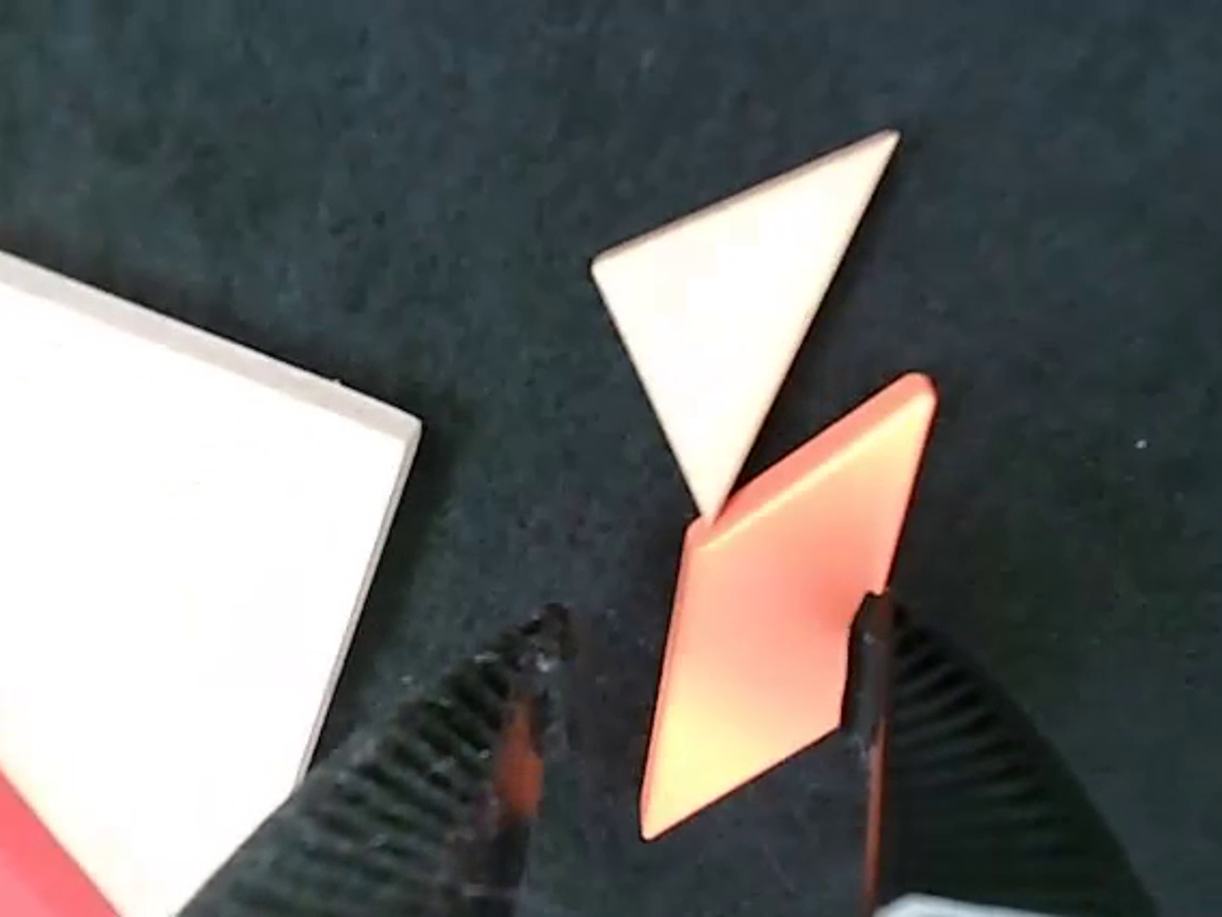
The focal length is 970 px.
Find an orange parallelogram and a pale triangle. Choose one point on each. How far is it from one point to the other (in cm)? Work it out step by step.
Orange parallelogram: pixel (788, 603), depth ≈ 13.2 cm
Pale triangle: pixel (734, 313), depth ≈ 11.7 cm
Difference across the image ≈ 3.8 cm
Depth difference = 13.2 - 11.7 = 1.5 cm
Straight-line distance = √(difference across the image² + depth difference²) = √(3.8² + 1.5²) = 4.1 cm
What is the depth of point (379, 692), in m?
0.144
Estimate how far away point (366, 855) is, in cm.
8.8
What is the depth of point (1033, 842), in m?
0.087
